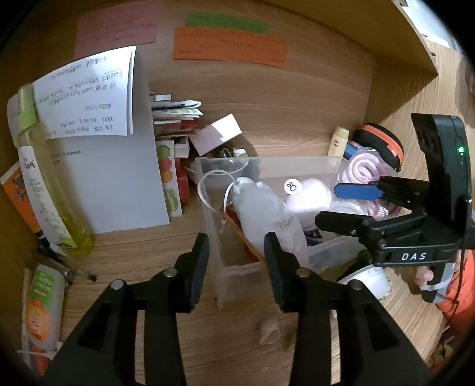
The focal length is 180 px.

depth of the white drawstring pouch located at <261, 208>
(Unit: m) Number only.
0.155
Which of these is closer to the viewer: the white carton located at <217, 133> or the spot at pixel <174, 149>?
spot at pixel <174, 149>
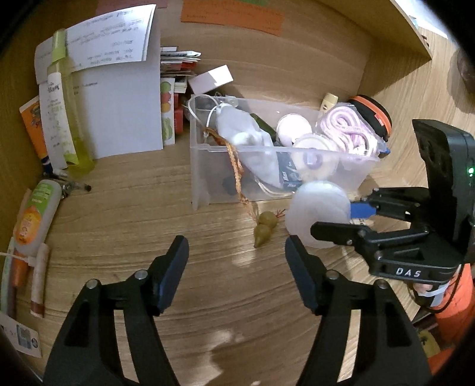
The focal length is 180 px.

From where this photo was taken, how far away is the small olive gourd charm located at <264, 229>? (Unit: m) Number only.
0.170
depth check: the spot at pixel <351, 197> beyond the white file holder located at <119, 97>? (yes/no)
yes
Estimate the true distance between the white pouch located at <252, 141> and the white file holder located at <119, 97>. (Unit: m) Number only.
0.197
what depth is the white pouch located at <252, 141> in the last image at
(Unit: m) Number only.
0.155
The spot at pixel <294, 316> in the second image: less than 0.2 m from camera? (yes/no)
yes
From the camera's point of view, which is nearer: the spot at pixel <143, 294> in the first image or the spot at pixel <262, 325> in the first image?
spot at pixel <143, 294> in the first image
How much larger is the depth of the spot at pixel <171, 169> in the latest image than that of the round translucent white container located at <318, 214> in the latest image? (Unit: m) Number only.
0.079
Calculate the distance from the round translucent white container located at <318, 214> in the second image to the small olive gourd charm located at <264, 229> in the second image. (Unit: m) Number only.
0.052
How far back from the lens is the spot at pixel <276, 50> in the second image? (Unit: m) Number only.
0.305
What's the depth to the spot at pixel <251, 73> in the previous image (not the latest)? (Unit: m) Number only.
0.277
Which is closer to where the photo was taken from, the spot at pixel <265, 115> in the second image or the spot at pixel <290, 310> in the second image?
spot at pixel <290, 310> in the second image
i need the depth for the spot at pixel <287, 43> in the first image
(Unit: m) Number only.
0.254
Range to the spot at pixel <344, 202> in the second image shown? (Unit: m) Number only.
0.150
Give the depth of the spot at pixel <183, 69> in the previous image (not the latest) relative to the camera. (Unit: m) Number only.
0.236
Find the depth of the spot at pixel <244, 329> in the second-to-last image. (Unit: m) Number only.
0.134
